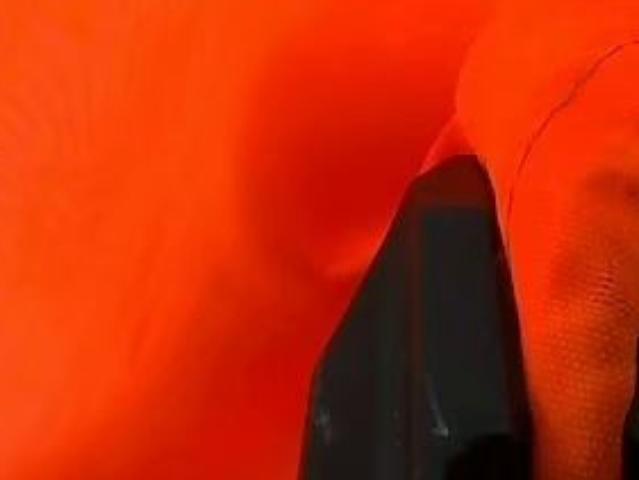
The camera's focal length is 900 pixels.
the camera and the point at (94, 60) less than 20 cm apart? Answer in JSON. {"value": true}
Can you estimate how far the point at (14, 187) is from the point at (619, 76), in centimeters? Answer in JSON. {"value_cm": 8.3}
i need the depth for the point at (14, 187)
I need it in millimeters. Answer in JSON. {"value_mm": 123}
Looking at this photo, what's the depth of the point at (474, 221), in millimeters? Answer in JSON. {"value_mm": 75}
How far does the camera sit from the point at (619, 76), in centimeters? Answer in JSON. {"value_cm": 7.1}
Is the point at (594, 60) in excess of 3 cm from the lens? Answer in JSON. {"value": true}
